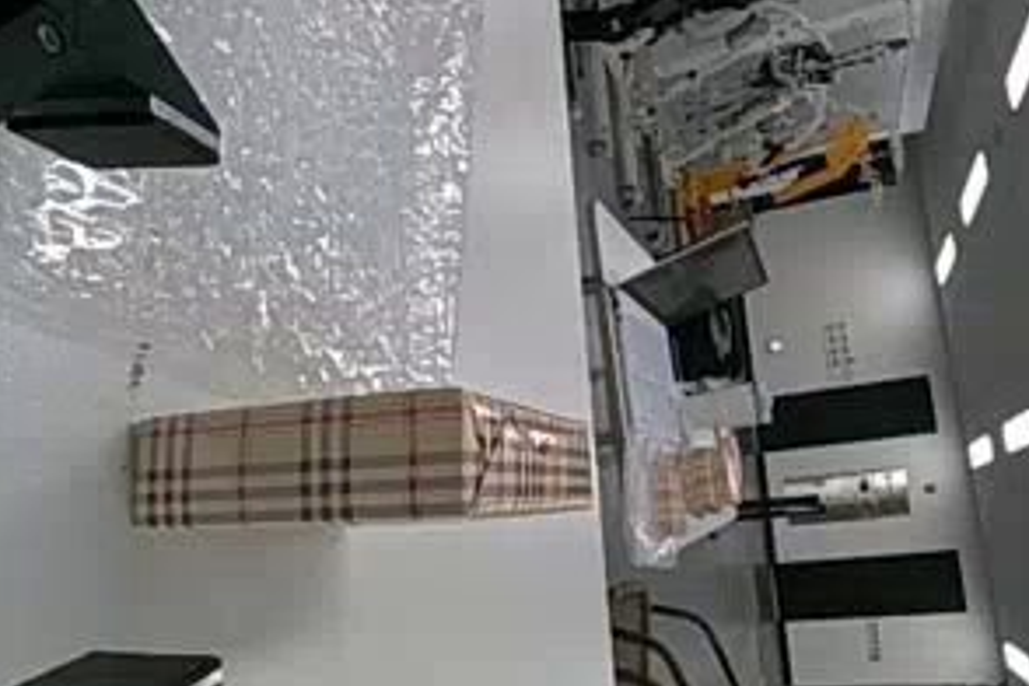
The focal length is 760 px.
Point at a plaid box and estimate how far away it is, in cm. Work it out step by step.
Location: (327, 460)
Endpoints: (353, 396), (360, 522)
Apparent size = sqrt((360 - 353)^2 + (522 - 396)^2) = 126 px
Physical size ≈ 3.1 cm
Depth = focal length * physical size / apparent size = 760 * 3.1 / 126 = 18.7 cm
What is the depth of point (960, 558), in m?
6.17
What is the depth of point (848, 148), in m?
5.46
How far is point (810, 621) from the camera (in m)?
6.42
